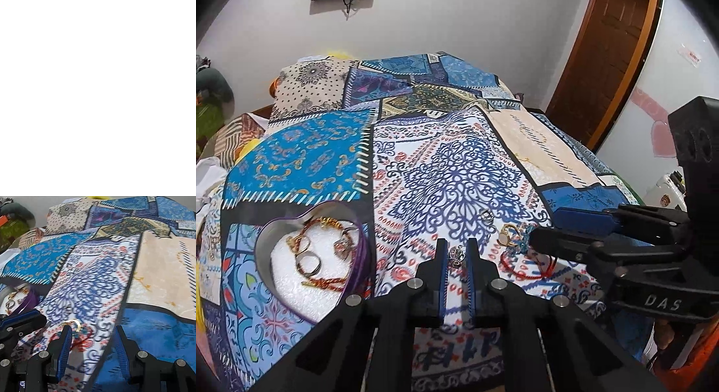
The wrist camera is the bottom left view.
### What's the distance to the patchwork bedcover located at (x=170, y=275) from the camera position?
Close to 18.1 cm.

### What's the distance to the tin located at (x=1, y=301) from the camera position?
Close to 23.2 cm.

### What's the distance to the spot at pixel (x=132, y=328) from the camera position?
Close to 12.8 cm.

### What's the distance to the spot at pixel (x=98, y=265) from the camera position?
Close to 20.0 cm.

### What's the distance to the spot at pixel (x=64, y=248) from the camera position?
Close to 33.8 cm.

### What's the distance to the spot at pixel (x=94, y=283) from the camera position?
Close to 17.7 cm.

